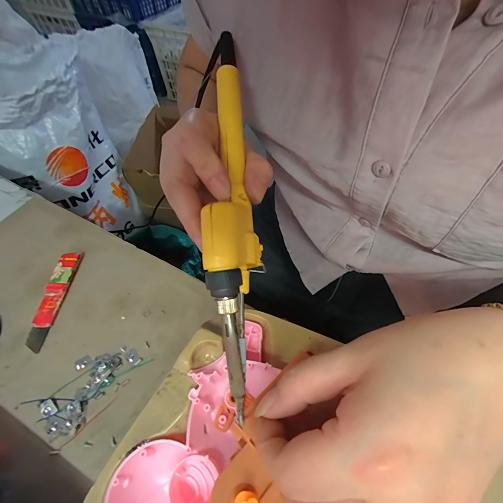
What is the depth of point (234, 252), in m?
0.144
